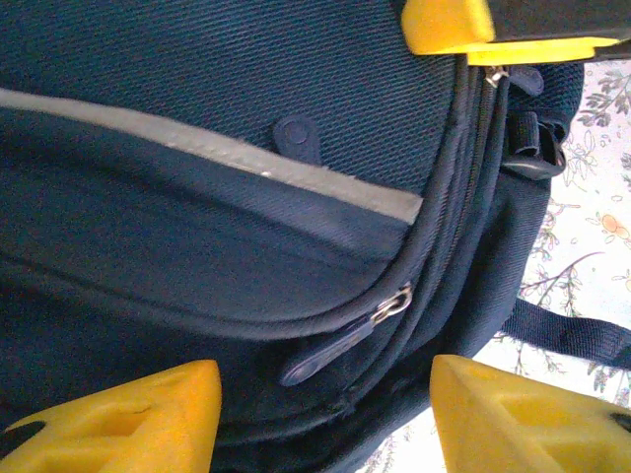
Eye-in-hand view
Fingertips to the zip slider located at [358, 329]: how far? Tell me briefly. Something like 1.8 cm.
